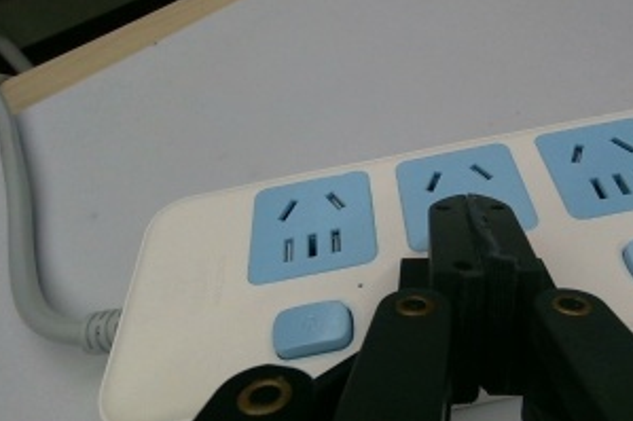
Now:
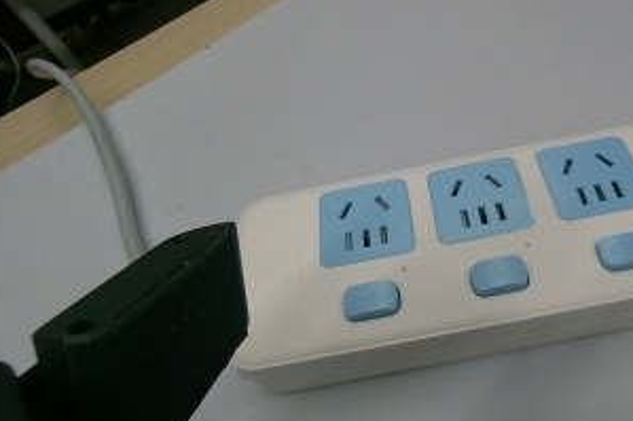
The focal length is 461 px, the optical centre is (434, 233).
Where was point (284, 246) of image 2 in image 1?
[202, 257]
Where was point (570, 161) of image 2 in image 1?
[580, 148]
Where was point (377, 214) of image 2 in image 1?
[329, 215]
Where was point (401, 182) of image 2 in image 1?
[362, 175]
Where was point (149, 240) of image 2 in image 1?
[45, 255]
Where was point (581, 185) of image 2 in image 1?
[595, 175]
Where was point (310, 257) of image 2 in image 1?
[234, 271]
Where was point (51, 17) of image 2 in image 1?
[28, 47]
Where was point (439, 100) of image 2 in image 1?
[416, 94]
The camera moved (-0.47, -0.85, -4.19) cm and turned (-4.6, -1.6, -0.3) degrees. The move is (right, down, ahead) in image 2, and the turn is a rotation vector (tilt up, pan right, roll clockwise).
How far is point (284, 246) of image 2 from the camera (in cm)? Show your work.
In image 1: (202, 257)
Lens distortion: small
With the camera's turn undone = (202, 257) rotated by (4.6, 1.6, 0.3) degrees = (218, 219)
Shift in x = 218 - 284 = -66 px
Pixels from centre = 218 - 434 = -216 px
Depth = (focal length * move right - pixels from centre * move ahead) / shift = (461 * (-0.47) - (-216) * (-4.19)) / (-66) = (-216.67 - 905.04) / (-66) = -1121.71 / (-66) = 17.0 cm
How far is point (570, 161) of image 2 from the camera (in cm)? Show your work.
In image 1: (580, 148)
Lens distortion: small
With the camera's turn undone = (580, 148) rotated by (4.6, 1.6, 0.3) degrees = (598, 109)
Shift in y = 109 - 161 = -52 px
Pixels from centre = 109 - 233 = -124 px
Depth = (focal length * move down - pixels from centre * move ahead) / shift = (461 * (-0.85) - (-124) * (-4.19)) / (-52) = (-391.85 - 519.56) / (-52) = -911.41 / (-52) = 17.5 cm
